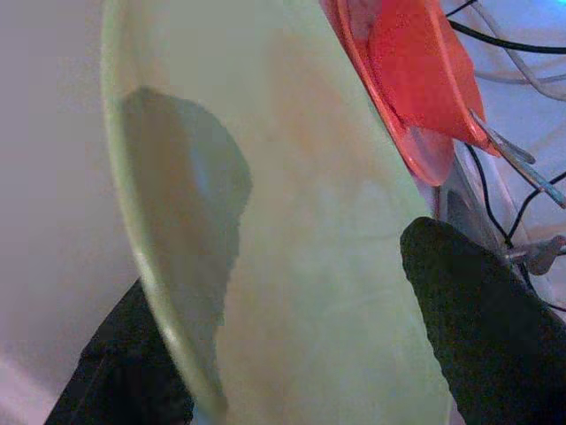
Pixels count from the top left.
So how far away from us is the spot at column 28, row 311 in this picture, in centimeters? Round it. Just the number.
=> 8
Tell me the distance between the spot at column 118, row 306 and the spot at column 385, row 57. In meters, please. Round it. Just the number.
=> 0.26
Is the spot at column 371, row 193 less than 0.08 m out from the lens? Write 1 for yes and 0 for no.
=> 0
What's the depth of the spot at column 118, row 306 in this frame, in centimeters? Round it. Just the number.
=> 7
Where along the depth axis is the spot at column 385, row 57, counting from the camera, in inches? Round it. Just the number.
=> 10
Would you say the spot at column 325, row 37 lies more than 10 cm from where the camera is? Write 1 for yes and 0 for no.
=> 1
